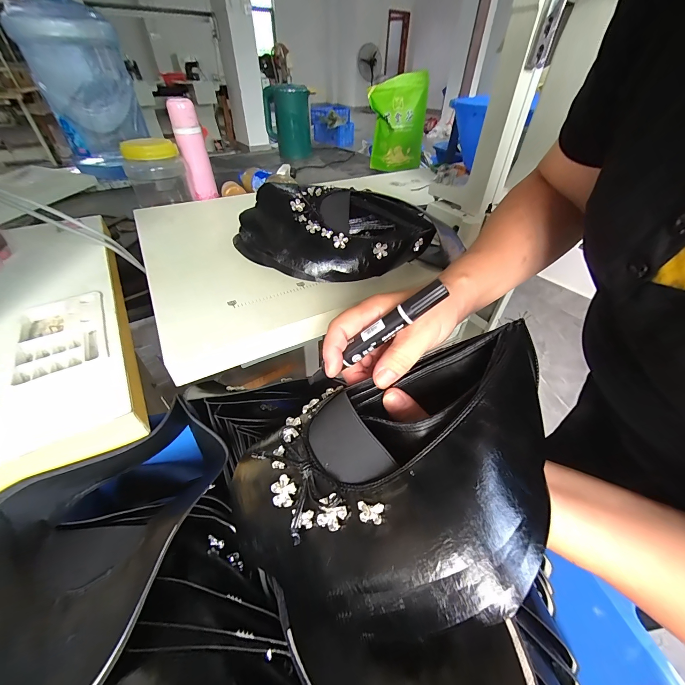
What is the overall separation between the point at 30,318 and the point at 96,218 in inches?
12.12

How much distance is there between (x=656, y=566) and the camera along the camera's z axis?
0.176 m

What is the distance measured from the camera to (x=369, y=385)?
24.6cm

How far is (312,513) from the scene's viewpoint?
0.643 ft

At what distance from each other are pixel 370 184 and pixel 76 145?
829 millimetres

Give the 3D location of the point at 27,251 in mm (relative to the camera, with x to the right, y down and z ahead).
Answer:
(-494, -141, 483)

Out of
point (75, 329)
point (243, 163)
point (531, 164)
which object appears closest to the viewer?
point (75, 329)

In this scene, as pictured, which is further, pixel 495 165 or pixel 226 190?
pixel 226 190

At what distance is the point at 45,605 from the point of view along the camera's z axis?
21.4 centimetres

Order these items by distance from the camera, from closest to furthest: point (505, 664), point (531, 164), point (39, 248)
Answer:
1. point (505, 664)
2. point (39, 248)
3. point (531, 164)

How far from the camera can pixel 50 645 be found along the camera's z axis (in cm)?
20.1

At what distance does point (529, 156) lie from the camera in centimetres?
56.9

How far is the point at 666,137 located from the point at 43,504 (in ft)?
1.679

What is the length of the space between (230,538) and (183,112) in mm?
847

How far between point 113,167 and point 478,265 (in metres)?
1.130

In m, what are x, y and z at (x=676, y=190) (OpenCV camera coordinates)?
(0.181, -0.082, 0.164)

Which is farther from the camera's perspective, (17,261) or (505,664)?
(17,261)

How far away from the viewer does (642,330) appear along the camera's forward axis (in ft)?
0.610

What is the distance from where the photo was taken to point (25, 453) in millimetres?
233

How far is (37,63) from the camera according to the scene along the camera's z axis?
30.71 inches

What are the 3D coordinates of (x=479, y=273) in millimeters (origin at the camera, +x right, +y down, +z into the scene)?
(120, -60, 263)

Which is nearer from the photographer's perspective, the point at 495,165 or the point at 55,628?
the point at 55,628

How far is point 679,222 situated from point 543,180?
161 mm
